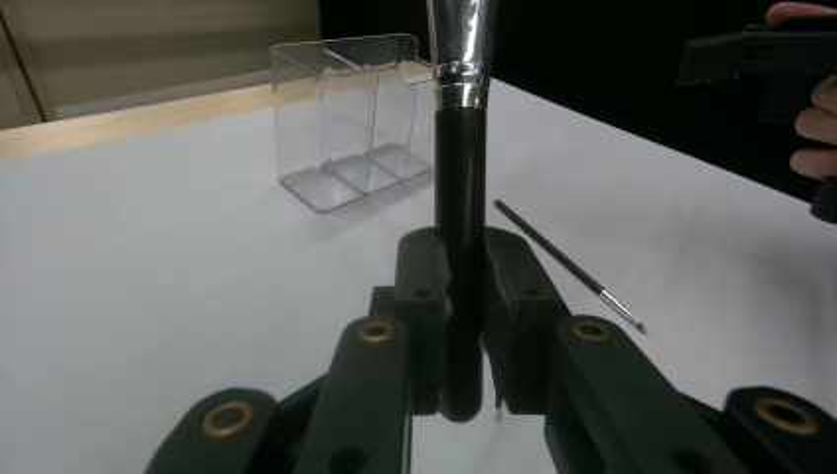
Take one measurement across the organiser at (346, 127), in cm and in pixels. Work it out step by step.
Physical size ≈ 11.6 cm
Edges: (347, 38), (361, 195)
Apparent size = √((361 − 347)² + (195 − 38)²) = 158 px
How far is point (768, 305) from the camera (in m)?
0.31
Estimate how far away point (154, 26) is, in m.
1.27
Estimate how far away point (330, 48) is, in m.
0.30
